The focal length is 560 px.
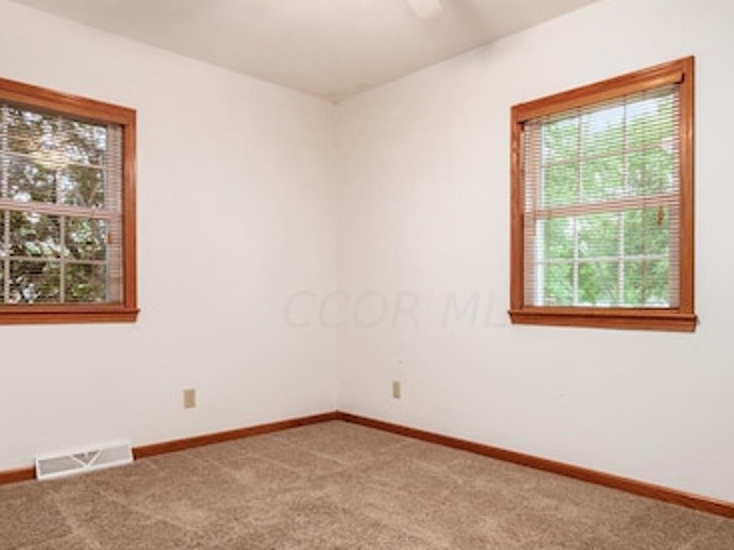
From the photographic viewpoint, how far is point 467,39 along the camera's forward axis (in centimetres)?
337

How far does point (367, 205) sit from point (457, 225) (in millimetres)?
903

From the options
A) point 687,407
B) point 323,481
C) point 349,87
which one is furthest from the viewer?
point 349,87

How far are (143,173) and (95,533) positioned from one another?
2.08 m

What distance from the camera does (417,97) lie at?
389 cm

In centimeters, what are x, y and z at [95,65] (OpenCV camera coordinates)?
(-152, -118, 340)

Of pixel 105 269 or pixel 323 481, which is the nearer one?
pixel 323 481

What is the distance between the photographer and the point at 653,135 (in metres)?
2.68

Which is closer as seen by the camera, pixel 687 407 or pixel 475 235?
pixel 687 407

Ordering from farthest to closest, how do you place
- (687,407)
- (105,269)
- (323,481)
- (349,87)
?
(349,87)
(105,269)
(323,481)
(687,407)

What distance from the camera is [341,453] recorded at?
136 inches

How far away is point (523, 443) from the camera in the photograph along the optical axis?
3.14 meters

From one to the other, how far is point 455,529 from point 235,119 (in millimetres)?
2990

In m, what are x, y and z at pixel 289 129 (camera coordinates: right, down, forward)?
(-0.56, -1.06, 4.27)

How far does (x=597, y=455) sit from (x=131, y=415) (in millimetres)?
2675

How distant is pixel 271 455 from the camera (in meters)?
3.44

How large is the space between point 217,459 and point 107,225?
1525mm

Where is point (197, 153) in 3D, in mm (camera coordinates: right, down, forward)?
(-1081, -775, 3784)

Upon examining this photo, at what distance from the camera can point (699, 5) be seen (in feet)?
8.28

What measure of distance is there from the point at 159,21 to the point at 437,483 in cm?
292

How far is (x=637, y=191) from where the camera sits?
2.71 metres

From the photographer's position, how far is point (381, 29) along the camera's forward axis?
3280 millimetres

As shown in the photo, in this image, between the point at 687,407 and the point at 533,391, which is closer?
the point at 687,407
